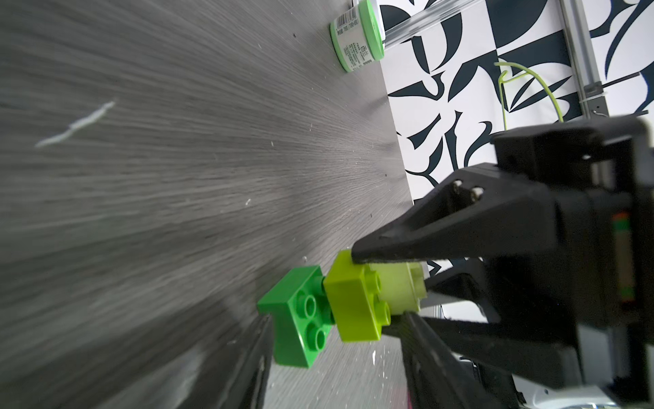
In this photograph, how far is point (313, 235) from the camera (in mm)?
159

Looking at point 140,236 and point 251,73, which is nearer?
point 140,236

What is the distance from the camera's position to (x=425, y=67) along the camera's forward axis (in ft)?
2.186

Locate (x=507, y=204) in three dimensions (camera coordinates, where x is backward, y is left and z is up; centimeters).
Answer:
(-7.6, -5.8, -0.3)

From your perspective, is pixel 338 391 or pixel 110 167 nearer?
pixel 110 167

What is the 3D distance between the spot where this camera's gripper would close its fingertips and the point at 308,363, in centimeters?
2.0

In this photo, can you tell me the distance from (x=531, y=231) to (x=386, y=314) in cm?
6.4

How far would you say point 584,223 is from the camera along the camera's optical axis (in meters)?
0.072

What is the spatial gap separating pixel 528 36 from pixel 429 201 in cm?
73.2

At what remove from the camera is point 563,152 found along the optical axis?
8.4cm

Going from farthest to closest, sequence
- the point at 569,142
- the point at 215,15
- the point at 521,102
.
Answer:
the point at 521,102
the point at 215,15
the point at 569,142

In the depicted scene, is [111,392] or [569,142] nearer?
[111,392]

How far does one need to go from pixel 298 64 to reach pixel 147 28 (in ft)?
0.398

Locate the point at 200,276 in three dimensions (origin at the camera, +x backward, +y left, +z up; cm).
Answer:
(-8.4, 4.9, -2.8)

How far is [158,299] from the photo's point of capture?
71mm

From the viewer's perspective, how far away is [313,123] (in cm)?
19.5

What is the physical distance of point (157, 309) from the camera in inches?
2.76

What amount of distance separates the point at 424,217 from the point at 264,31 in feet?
0.501

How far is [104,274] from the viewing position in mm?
61

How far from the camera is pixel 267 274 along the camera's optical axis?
0.373ft

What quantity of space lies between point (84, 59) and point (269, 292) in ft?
0.329

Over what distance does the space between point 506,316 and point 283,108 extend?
162 mm

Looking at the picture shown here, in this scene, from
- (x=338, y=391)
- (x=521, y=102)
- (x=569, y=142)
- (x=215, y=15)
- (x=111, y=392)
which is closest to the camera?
(x=111, y=392)

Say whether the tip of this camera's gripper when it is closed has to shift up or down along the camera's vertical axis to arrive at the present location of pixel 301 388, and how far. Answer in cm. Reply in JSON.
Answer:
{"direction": "down", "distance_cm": 4.3}

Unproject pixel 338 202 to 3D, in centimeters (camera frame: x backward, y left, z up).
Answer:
(-20.6, -0.5, -0.5)

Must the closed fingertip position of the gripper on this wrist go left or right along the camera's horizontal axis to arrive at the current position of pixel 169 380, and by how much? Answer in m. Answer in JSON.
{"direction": "left", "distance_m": 0.050}

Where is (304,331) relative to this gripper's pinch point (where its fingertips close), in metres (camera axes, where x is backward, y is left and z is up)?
(-0.003, 0.013, -0.004)
